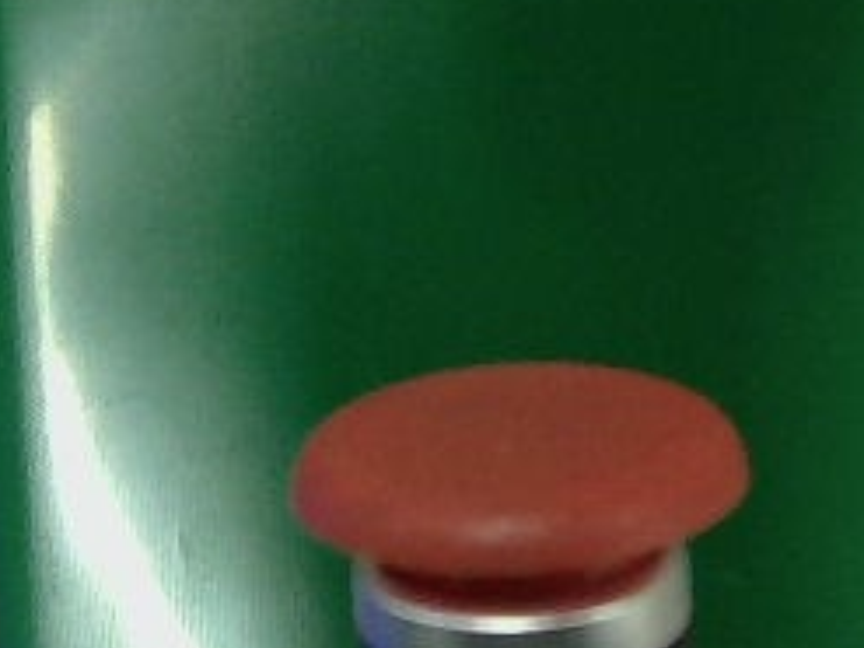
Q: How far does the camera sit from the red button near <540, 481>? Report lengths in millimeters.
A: Approximately 141 mm
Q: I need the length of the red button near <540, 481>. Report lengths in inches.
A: Approximately 1.6 in
